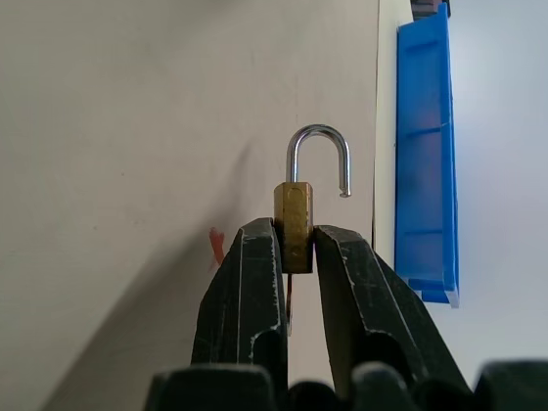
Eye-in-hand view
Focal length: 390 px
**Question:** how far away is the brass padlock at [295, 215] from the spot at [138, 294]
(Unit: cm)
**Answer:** approx. 4 centimeters

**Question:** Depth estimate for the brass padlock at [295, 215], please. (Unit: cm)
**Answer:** approx. 10 centimeters

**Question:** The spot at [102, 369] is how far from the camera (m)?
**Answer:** approx. 0.08 meters

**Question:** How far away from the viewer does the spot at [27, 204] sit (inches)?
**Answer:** approx. 3 inches

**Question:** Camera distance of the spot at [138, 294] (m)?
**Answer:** approx. 0.09 meters

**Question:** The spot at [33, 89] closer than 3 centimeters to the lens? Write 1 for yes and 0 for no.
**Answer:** 0

